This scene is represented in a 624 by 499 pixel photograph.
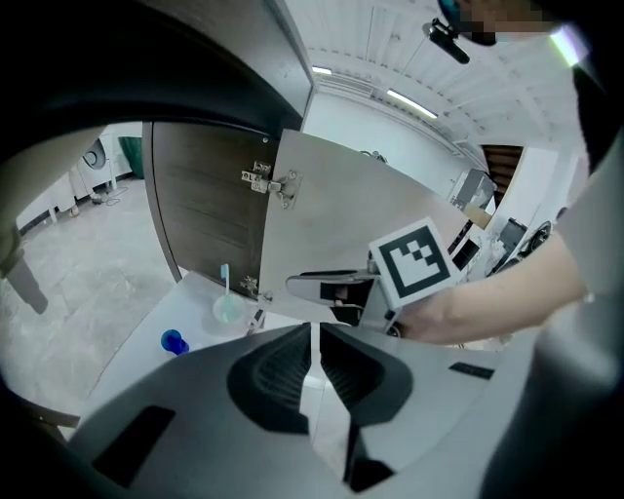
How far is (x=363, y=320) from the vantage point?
15.0 centimetres

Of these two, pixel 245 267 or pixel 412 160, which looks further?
pixel 412 160

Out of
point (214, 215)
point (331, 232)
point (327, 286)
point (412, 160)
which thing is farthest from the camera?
point (412, 160)

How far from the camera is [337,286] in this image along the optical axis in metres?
0.178

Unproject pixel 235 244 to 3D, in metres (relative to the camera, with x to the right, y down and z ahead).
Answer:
(-0.190, -0.017, 0.339)

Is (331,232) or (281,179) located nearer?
(281,179)

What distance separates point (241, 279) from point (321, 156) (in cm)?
37.6

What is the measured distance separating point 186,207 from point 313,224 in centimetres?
34.3

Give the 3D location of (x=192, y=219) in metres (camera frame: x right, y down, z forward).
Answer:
(-0.321, -0.084, 0.326)

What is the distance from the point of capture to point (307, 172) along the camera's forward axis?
8.10 inches

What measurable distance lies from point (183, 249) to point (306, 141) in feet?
1.632

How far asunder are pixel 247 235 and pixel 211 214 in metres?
0.108

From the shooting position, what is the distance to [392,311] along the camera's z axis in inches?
5.28

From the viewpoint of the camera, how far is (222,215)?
0.302 metres

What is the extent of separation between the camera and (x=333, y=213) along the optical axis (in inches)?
9.33

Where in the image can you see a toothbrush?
(225,279)

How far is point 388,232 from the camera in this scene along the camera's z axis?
0.790 ft

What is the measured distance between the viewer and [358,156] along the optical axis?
183mm
